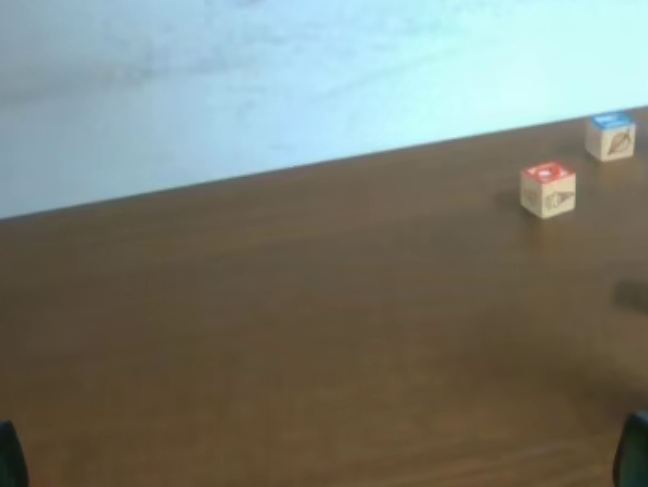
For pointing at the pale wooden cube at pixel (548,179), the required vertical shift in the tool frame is down.
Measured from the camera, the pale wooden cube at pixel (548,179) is 45cm away.
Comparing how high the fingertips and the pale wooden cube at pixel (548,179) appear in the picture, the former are lower.
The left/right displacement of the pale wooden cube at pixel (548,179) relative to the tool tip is 17cm right.
